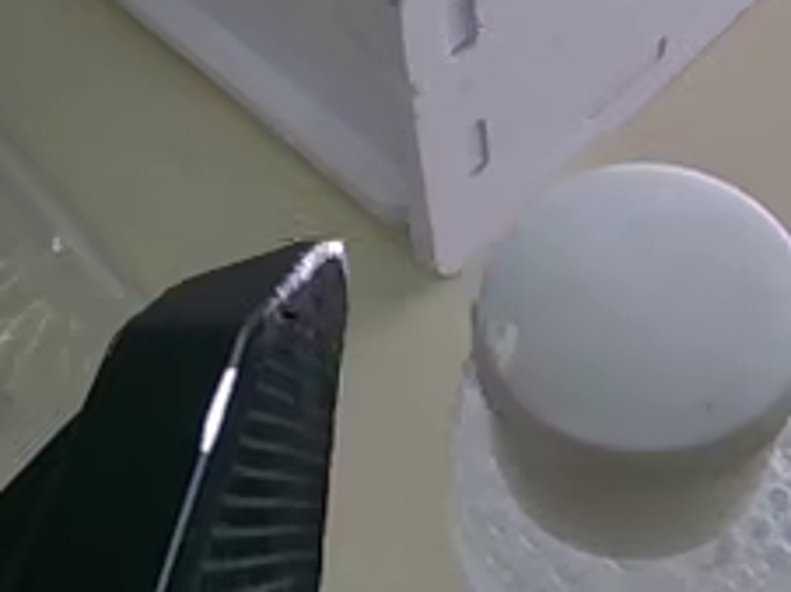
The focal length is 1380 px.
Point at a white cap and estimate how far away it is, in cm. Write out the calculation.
Location: (645, 306)
Edge pixels: (644, 166), (644, 555)
Span in the image = 555 − 166 = 389 px
Actual span ≈ 2.9 cm
Distance = focal length × actual span / span in the image = 1380 × 2.9 / 389 = 10.3 cm
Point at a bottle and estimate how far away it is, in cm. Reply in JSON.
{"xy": [638, 429], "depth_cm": 8.8}
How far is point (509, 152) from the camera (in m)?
0.210
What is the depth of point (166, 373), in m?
0.079
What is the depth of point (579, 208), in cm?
9.9
